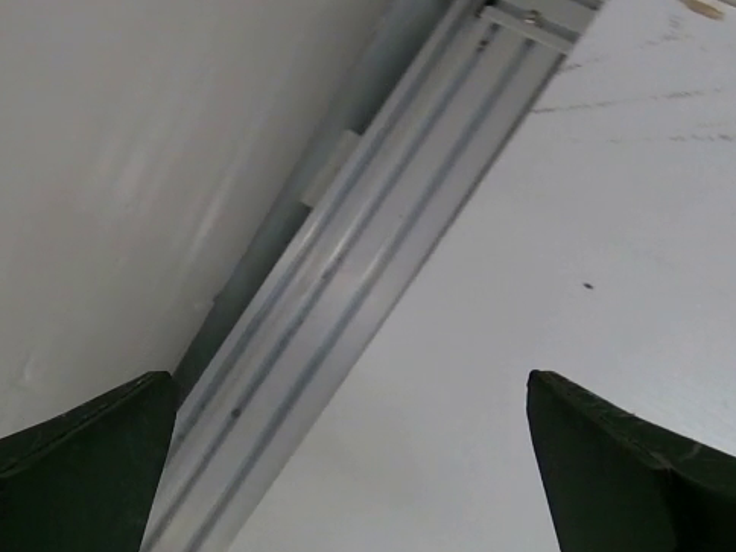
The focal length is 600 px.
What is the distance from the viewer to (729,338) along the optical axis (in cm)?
36.0

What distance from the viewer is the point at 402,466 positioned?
1.254 ft

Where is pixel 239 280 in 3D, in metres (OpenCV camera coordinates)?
(-0.106, 0.004, 0.493)

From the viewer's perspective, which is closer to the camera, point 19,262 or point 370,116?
point 19,262

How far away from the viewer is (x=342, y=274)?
443 mm

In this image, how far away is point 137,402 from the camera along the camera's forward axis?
0.128 meters

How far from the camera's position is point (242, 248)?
0.486 m

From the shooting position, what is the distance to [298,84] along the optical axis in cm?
42.4

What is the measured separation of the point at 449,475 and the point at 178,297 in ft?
0.753

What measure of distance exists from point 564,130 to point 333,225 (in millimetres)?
179

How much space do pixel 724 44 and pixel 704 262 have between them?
151mm

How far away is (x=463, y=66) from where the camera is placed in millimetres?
465

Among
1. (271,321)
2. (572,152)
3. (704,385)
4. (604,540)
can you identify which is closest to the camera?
(604,540)

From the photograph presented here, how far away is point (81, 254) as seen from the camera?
1.070ft

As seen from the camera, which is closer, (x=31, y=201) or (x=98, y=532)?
(x=98, y=532)

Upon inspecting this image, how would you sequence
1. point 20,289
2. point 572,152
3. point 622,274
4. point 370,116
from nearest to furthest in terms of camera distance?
point 20,289 < point 622,274 < point 572,152 < point 370,116

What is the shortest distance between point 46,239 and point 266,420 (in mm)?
198

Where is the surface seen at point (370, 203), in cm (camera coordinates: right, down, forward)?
(0.2, -5.4, 45.5)

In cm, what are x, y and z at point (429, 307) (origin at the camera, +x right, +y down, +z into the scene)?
(4.2, 2.2, 40.6)

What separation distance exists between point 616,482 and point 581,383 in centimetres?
29.6

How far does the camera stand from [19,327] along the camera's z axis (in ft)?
1.029

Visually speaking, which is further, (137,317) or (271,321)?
(271,321)

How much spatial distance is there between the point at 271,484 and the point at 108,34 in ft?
0.955
